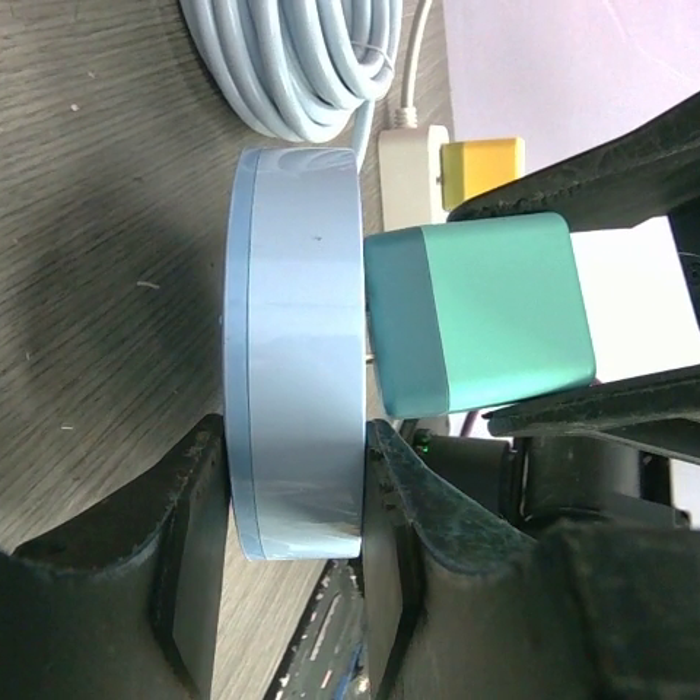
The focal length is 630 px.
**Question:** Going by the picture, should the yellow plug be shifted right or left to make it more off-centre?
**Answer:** Right

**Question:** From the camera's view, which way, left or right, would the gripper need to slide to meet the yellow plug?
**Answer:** Right

